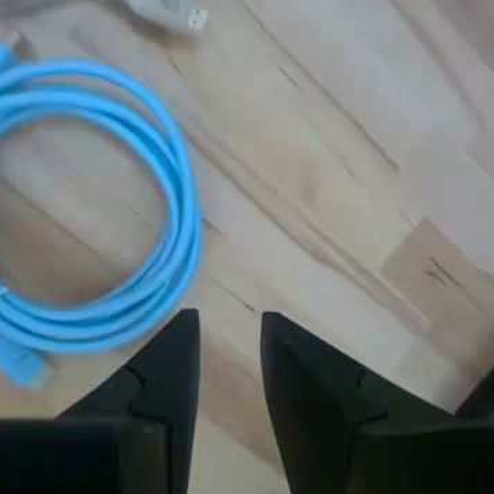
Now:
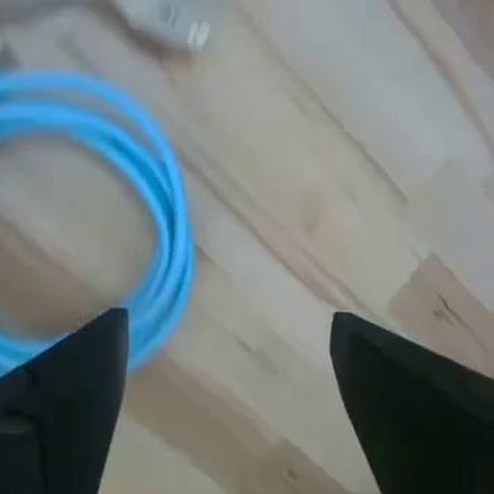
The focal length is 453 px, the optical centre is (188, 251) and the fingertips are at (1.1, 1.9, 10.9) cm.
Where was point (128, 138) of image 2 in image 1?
[137, 118]
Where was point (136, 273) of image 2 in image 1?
[149, 244]
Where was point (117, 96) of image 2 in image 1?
[126, 80]
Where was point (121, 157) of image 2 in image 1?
[132, 137]
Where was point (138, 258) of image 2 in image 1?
[150, 229]
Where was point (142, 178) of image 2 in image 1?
[152, 156]
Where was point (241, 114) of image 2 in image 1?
[240, 93]
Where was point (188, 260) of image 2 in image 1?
[196, 230]
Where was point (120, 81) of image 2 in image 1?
[127, 66]
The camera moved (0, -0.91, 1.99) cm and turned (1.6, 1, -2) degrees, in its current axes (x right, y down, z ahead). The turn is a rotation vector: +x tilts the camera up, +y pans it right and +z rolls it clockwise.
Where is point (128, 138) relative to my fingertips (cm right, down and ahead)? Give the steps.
Match in image 1: (137, 118)
Lens distortion: small
Without the rotation = (137, 118) rotated by (-1.6, -1, 2) degrees = (134, 130)
Shift in y = 130 - 138 = -8 px, too small to triangulate
Depth ≈ 19.4 cm
Right of the camera = (x - centre x) * depth / focal length = (128 - 188) * 19.4 / 453 = -2.6 cm
Down from the camera = (y - centre y) * depth / focal length = (138 - 251) * 19.4 / 453 = -4.8 cm
From the fingertips = (right, down, depth) - fingertips = (-2.6, -4.8, 19.4) - (1.1, 1.9, 10.9) = (-3.7, -6.7, 8.5) cm
If I closed now, would that point be between the fingertips? no
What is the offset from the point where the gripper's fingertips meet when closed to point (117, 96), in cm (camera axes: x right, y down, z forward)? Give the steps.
Match in image 1: (126, 80)
Lens distortion: small
Without the rotation = (126, 80) rotated by (-1.6, -1, 2) degrees = (124, 92)
Shift in x = 124 - 117 = 7 px, too small to triangulate
Depth ≈ 20.0 cm
Right of the camera = (x - centre x) * depth / focal length = (117 - 188) * 20.0 / 453 = -3.1 cm
Down from the camera = (y - centre y) * depth / focal length = (96 - 251) * 20.0 / 453 = -6.8 cm
From the fingertips = (right, down, depth) - fingertips = (-3.1, -6.8, 20.0) - (1.1, 1.9, 10.9) = (-4.2, -8.7, 9.1) cm
If I closed now, would that point be between the fingertips? no
